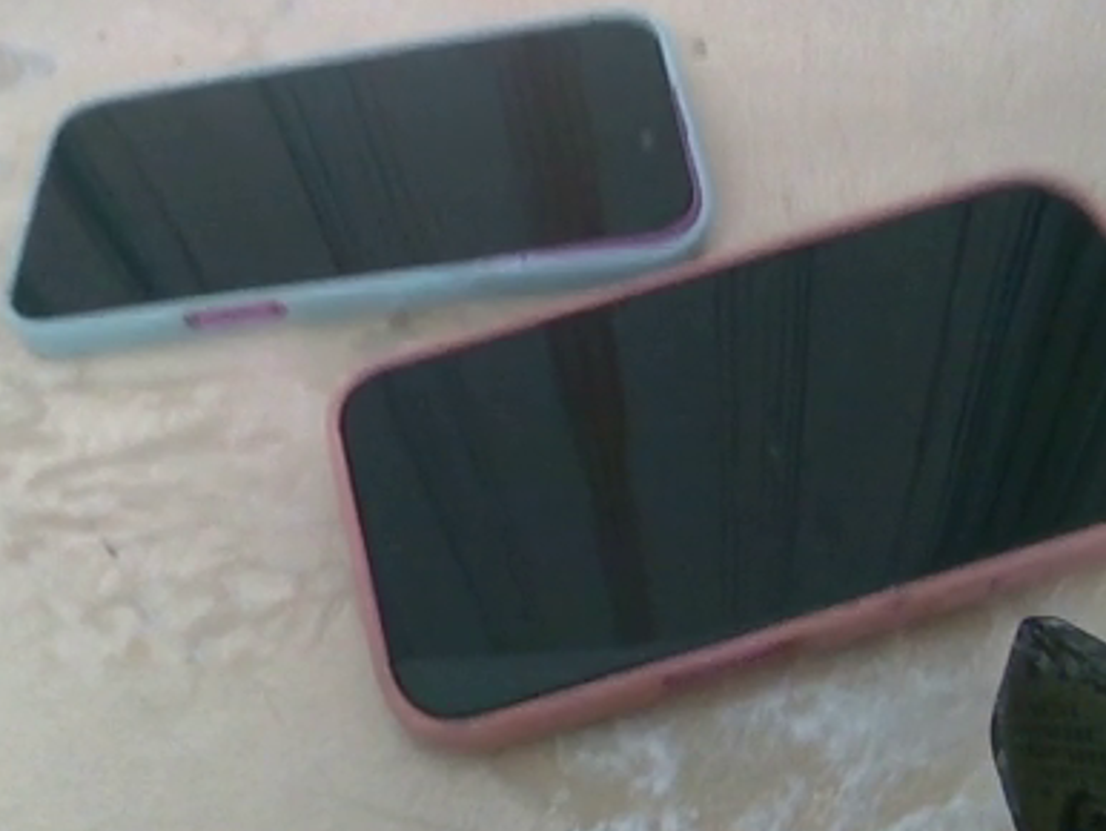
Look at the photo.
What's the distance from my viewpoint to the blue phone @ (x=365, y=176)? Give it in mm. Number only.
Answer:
246
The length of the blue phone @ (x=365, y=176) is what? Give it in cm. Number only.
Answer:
15
